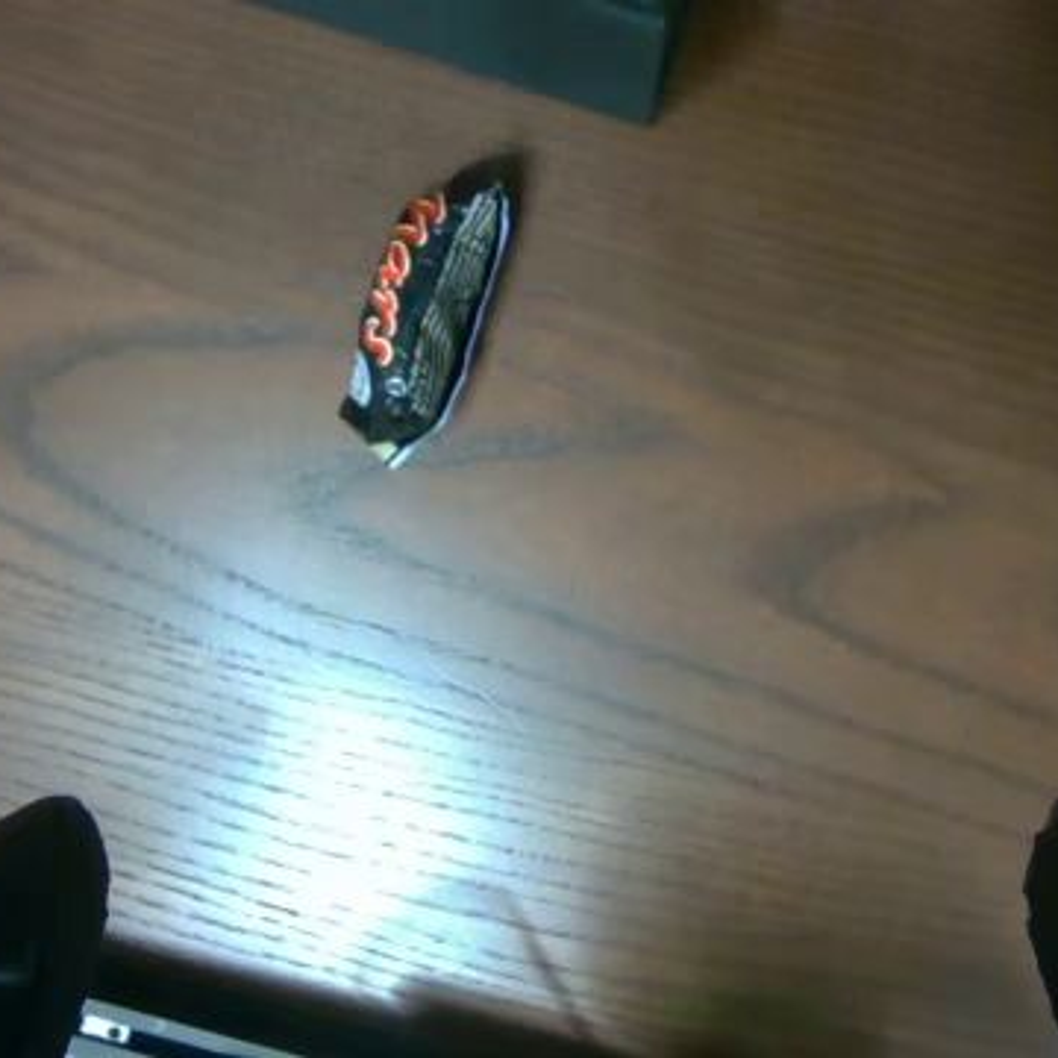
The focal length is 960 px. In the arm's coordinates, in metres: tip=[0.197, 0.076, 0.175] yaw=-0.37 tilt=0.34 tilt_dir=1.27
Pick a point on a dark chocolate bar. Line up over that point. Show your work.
Dark chocolate bar: at (436, 277)
Going straight down, the gripper lands at: (580, 589)
Error right in the picture ~ -0.038 m
Error up in the picture ~ 0.086 m
Picture right, in the arm's axes = (cos(yaw), sin(yaw)) = (cos(-0.37), sin(-0.37)) = (0.932, -0.362)
Picture up, in the arm's axes = (-sin(yaw), cos(yaw)) = (0.362, 0.932)
Move = error right * picture right + error up * picture up = -0.038 * (0.932, -0.362) + 0.086 * (0.362, 0.932) = (-0.004, 0.094) m
New position = tip + move = (0.197, 0.076) + (-0.004, 0.094) = (0.193, 0.170) m
Length of the move = sqrt((-0.004)**2 + 0.094**2) = 0.094 m
Lined up before moving (within 0.02 m)? 0.094 >= 0.02, so no
